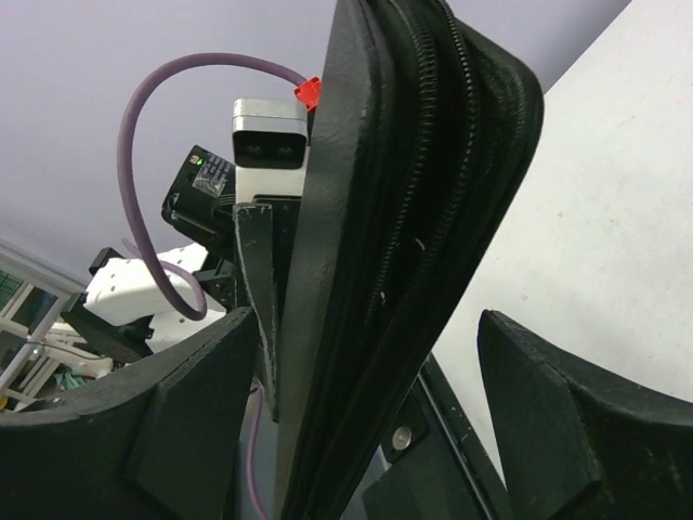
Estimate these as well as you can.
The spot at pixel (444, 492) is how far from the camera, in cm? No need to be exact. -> It's about 49 cm away.
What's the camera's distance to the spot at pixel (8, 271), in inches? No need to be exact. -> It's about 30 in away.
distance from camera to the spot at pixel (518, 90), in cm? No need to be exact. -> 10 cm.
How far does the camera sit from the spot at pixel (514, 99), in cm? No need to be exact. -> Approximately 10 cm.
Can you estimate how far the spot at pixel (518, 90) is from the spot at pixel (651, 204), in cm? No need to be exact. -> ~49 cm
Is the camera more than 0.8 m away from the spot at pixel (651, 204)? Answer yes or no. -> no
